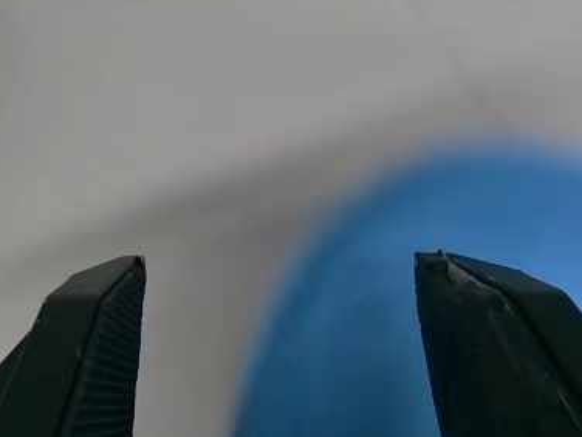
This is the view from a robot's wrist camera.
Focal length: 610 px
Estimate the real-world distance between the point at (27, 417) and the point at (403, 3). I need it in cm. Leave out the unit. 21.3
How far is the point at (403, 3) beyond the point at (479, 403) as seen from the camera (cm)? Leave out the unit. 15.6
Give the depth of the point at (440, 406) relative to the camera. I need it in cm. Leave out the unit. 9.2
I'd like the distance from the camera to the point at (62, 234). I need it in cm. Leave out the unit. 15.0
Give the depth of the point at (510, 90) relative to the camera. I need it in cm. Leave out the unit. 23.3
Tell me the distance from the viewpoint to the point at (37, 417). I need it in cm. Leave out the unit. 6.0
i need the depth for the point at (27, 417)
I need it in cm. Leave out the unit. 6.0
